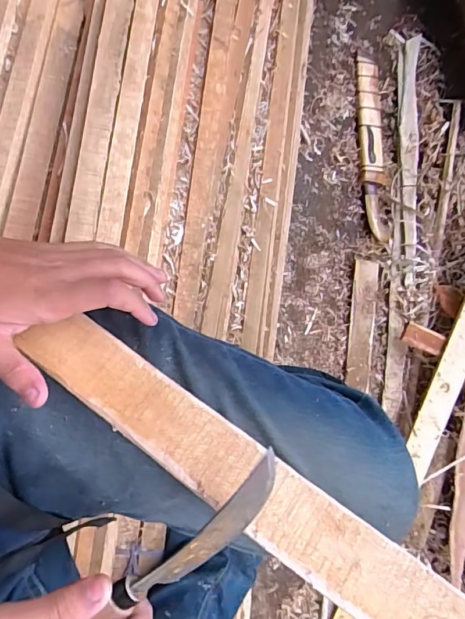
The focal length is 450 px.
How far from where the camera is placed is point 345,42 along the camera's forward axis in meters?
1.092

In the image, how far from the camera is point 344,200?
1050mm

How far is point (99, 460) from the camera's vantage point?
30.9 cm

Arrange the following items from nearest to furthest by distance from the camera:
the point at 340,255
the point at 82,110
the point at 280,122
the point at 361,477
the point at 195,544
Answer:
the point at 195,544 → the point at 361,477 → the point at 82,110 → the point at 280,122 → the point at 340,255

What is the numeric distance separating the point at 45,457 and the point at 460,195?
41.55 inches

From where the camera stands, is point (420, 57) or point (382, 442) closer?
point (382, 442)

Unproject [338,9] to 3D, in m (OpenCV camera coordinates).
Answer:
(0.259, -0.735, 1.096)

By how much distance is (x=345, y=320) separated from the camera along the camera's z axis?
1.022 metres

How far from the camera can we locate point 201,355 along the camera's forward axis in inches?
12.86

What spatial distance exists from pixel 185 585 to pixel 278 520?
0.381 metres

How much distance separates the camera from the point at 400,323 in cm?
99.4

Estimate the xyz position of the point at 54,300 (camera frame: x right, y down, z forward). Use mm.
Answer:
(-117, -6, 295)

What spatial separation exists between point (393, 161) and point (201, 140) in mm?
586

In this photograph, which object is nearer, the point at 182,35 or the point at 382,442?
the point at 382,442

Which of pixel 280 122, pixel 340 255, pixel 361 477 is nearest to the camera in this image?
pixel 361 477

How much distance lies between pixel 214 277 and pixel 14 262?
0.427 metres

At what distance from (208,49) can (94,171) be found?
1.074 feet

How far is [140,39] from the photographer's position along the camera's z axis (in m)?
0.582

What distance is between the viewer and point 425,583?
244 millimetres

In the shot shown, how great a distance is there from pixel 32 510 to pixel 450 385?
31.10 inches

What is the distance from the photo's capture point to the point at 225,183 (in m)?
0.725

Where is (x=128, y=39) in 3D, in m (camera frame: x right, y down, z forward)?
(-0.132, -0.344, 0.571)
